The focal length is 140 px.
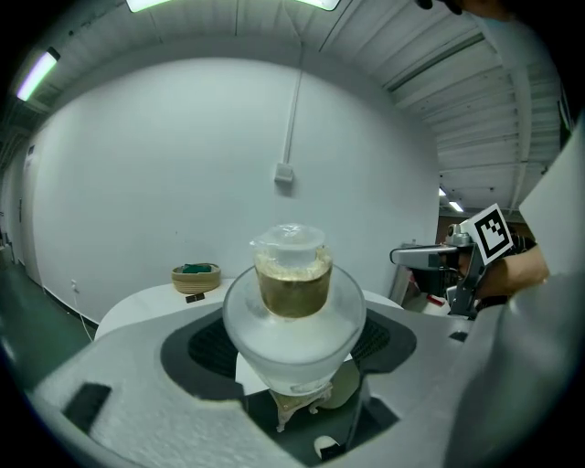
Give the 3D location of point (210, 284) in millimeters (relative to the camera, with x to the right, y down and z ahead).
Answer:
(-371, 231, 543)

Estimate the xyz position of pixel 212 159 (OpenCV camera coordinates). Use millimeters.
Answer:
(-411, -375, 594)

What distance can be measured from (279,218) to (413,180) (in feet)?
4.484

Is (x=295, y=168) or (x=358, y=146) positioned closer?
(x=295, y=168)

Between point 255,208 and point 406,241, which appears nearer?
point 255,208

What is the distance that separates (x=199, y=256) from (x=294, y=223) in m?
0.537

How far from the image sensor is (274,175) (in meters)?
0.657

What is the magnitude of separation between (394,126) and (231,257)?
1715 millimetres

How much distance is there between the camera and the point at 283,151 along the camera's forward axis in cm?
69.1

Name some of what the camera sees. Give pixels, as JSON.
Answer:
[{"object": "small frosted bottle", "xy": [293, 311]}]

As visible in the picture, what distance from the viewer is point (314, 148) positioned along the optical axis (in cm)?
74.0

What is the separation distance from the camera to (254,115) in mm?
618

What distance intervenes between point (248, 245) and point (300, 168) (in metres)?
0.509

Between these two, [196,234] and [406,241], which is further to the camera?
[406,241]

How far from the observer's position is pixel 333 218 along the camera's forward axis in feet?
2.701

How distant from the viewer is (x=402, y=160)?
38.62 inches

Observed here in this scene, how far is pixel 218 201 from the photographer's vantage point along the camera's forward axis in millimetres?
629

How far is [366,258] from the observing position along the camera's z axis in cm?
94.2
